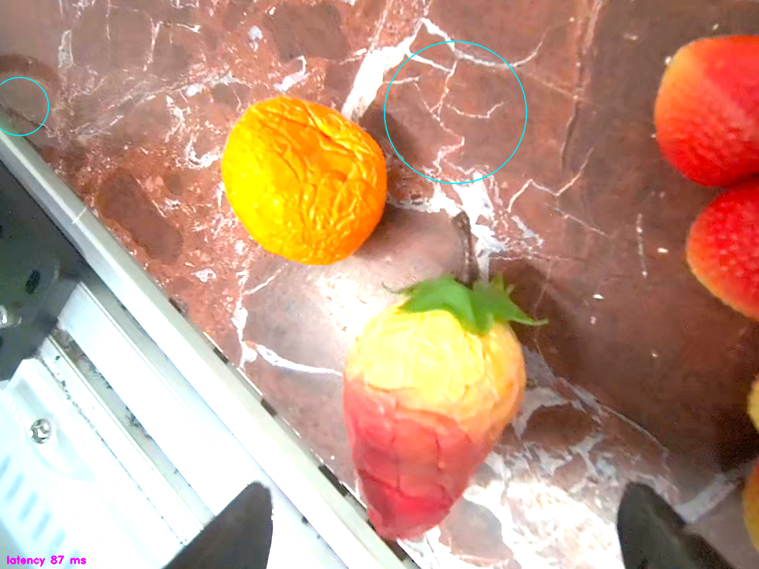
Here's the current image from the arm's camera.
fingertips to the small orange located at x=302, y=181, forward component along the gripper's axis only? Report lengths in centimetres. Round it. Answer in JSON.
{"result_cm": 6}

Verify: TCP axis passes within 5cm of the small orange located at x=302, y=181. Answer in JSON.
{"result": false}

